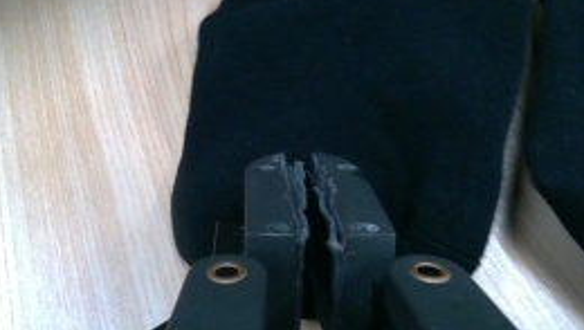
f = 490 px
Input: Could you estimate how far the surface at [180, 46] is from the camera? In cm, please. Tell me briefly.
Output: The camera is 15.0 centimeters from the surface at [180, 46].
Input: What is the depth value of the surface at [257, 223]? In cm, please. Tell me briefly.
Output: 7.6 centimeters.
Input: Is the surface at [73, 297] nearer than 17 centimeters to the camera or not? True or false?
Output: True.
Input: how far between the surface at [286, 272] and the surface at [73, 297]
In cm, please. Tell me briefly.
Output: It comes to 6.9 centimeters.
Input: Does the surface at [23, 248] sit beyond the 20 centimeters mark from the camera? True or false?
Output: False.
Input: Q: distance between the surface at [403, 48] and the surface at [23, 248]? In cm, please. Tell me briefly.
Output: Around 10.8 centimeters, point to point.
Input: Looking at this photo, is the surface at [286, 272] or the surface at [403, 48] farther from where the picture was taken? Tell me briefly.
Output: the surface at [403, 48]
Input: Along the viewing direction, how far away is the surface at [479, 223]? In cm, please. Tell me briefly.
Output: About 9.4 centimeters.
